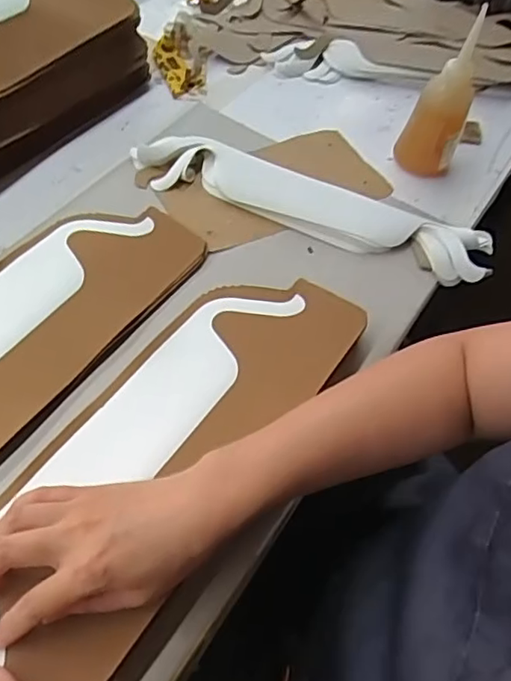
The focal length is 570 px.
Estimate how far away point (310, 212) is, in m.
0.612
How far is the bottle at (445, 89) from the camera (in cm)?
63.2
